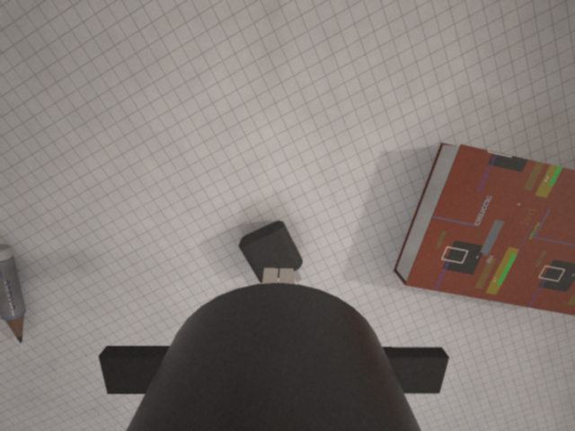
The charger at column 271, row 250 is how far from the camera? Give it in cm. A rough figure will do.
~23 cm
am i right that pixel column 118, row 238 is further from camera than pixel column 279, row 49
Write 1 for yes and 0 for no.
1
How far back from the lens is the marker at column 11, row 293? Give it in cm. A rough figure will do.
~25 cm
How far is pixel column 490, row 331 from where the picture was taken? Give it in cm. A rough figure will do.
~29 cm
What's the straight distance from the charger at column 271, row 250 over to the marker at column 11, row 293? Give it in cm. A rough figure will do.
~25 cm
